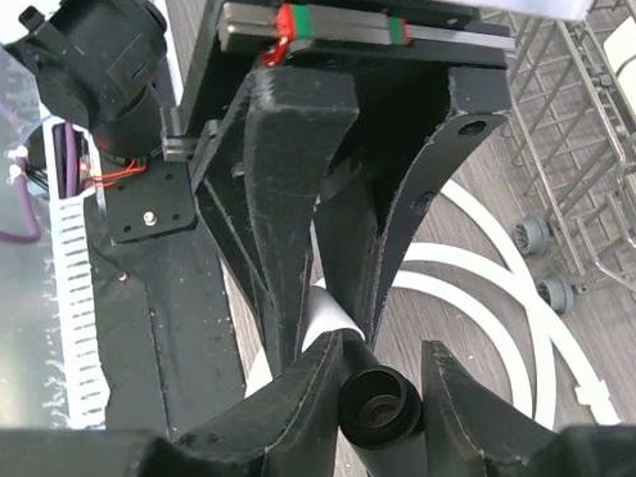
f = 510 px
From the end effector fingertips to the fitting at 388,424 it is 1.1 inches.
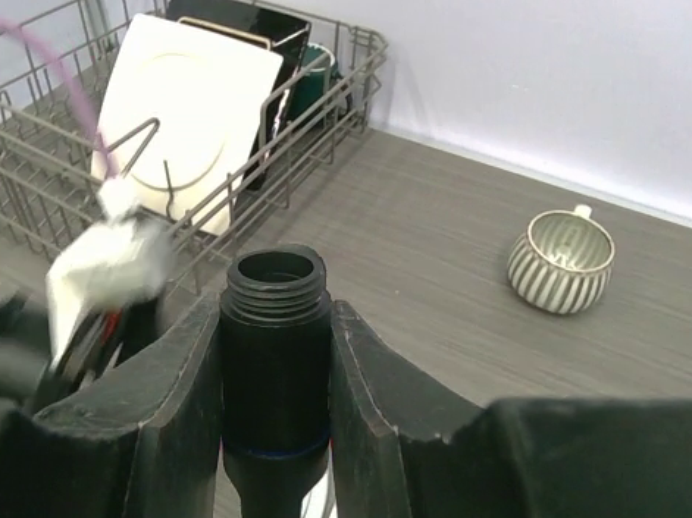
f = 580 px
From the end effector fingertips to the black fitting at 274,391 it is 1.3 inches.
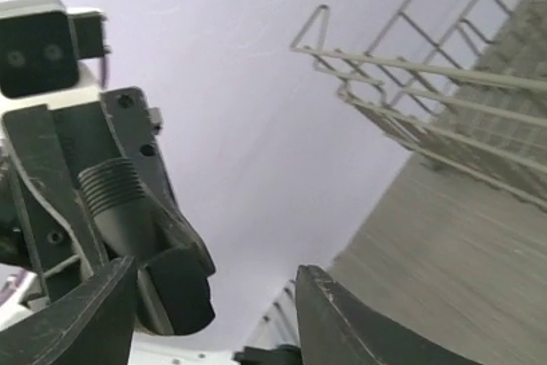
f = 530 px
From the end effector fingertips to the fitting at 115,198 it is 2.0 inches.
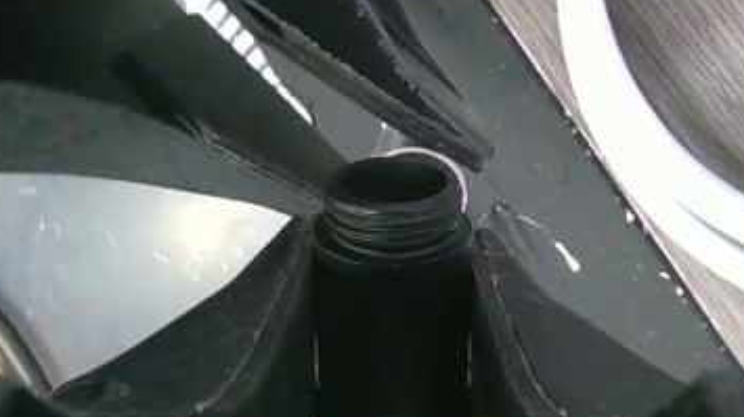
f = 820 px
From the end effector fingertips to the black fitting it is 1.3 inches.
